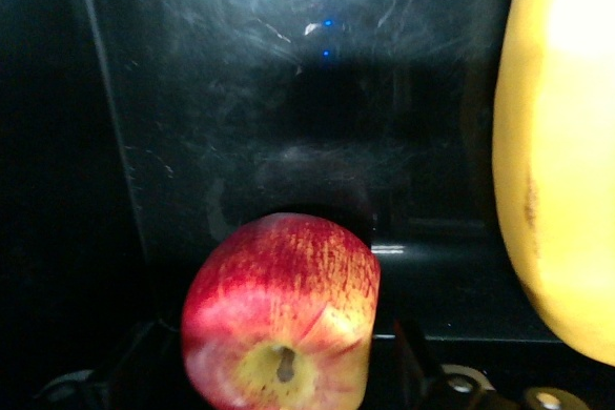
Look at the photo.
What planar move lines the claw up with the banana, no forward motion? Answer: right 87mm and up 89mm
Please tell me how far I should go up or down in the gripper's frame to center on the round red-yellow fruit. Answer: up 23mm
